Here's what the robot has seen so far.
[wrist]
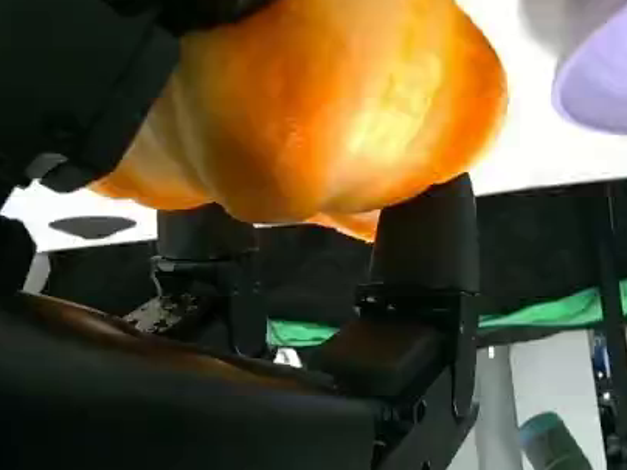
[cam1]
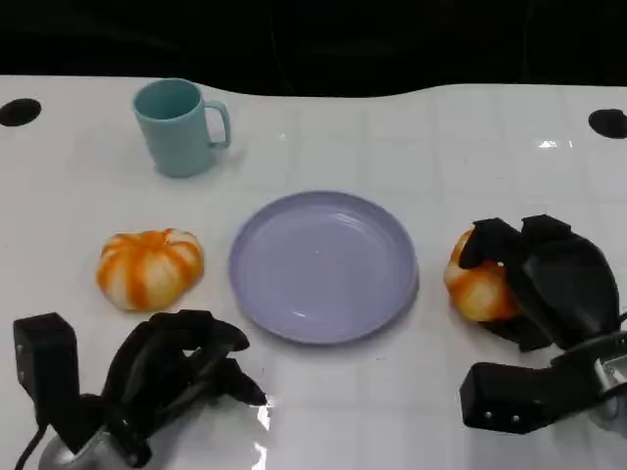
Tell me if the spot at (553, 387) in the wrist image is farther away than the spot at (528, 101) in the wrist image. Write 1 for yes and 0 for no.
1
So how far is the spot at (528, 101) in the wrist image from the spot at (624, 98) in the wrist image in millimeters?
Measured in 3D, the distance from the spot at (528, 101) in the wrist image to the spot at (624, 98) in the wrist image is 54 mm.
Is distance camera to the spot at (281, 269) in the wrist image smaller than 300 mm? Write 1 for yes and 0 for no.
0
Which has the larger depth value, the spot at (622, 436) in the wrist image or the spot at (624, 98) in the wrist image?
Given the spot at (622, 436) in the wrist image and the spot at (624, 98) in the wrist image, the farther one from the lens is the spot at (622, 436) in the wrist image.
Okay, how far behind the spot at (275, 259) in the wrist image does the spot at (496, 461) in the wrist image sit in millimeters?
The spot at (496, 461) in the wrist image is more remote from the camera than the spot at (275, 259) in the wrist image by 709 mm.
